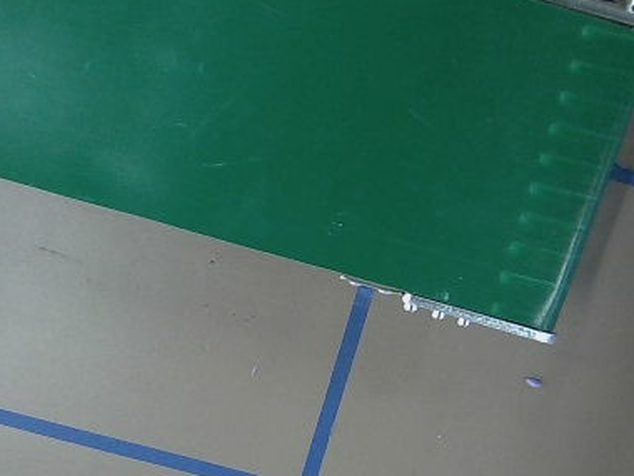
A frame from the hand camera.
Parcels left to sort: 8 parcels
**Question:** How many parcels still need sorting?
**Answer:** 8 parcels

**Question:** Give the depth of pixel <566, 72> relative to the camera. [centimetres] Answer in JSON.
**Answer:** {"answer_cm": 38.2}

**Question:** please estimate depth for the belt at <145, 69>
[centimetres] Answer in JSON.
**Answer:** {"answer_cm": 37.6}

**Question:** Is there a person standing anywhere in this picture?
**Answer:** No, nobody is visible.

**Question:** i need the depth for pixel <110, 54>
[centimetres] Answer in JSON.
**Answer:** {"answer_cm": 37.5}

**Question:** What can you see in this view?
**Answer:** There is a large green surface like a conveyor belt with a metal edge strip, a greyish-brown floor with blue lines, and a small purplish object on the floor.

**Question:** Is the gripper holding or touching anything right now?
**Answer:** No gripper is visible in the photo, and nothing can be seen being held.

